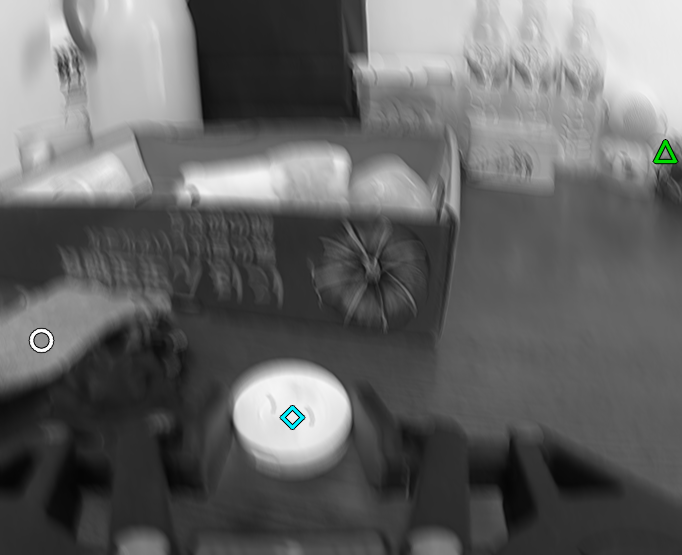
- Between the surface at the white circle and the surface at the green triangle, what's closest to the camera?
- the surface at the white circle
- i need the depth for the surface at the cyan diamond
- 13.5 cm
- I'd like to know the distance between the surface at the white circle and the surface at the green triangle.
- 70.1 cm
